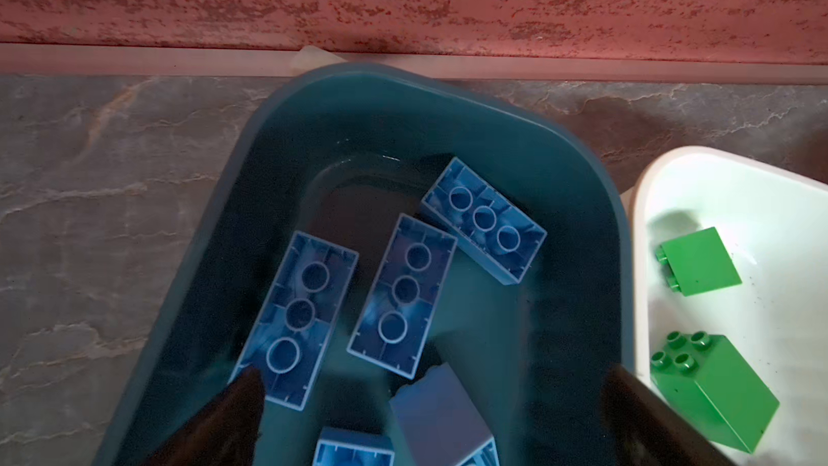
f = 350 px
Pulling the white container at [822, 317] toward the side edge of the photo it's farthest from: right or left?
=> left
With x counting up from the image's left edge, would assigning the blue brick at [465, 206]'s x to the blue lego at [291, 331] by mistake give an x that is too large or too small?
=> too large
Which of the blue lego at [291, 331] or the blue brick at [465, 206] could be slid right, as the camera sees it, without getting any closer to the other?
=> the blue brick
